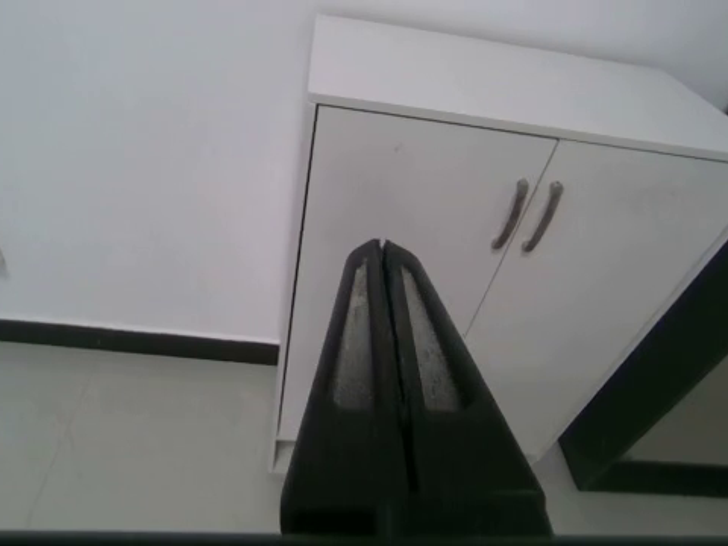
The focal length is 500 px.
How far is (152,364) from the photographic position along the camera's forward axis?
1.04 metres

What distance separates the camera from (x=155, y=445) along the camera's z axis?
3.030ft

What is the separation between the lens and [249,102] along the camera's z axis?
707 millimetres

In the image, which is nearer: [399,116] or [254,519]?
[399,116]

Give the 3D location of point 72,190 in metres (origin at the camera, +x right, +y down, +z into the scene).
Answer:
(-0.475, -0.135, 0.786)

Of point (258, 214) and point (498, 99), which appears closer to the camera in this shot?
point (498, 99)

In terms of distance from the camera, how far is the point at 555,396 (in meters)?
0.78

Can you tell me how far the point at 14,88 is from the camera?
673mm

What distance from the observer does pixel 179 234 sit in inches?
33.75

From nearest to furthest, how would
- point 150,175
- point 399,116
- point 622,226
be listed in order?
point 399,116, point 622,226, point 150,175

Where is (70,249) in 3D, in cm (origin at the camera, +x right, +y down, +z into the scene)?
(-52.6, -4.2, 86.5)

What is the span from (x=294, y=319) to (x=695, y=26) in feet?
2.16

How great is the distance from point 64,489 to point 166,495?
0.17m

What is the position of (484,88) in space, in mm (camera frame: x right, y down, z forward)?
(121, -186, 509)

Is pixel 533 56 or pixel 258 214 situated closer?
pixel 533 56

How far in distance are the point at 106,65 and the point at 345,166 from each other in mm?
422

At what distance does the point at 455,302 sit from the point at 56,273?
74.5 cm

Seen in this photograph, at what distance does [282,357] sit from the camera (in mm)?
657

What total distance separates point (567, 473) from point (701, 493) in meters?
0.30

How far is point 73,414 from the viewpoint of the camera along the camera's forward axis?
0.94 metres

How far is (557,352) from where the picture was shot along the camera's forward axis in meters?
0.70

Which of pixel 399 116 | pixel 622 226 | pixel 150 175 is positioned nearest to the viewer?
pixel 399 116

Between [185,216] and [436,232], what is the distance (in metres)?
0.48
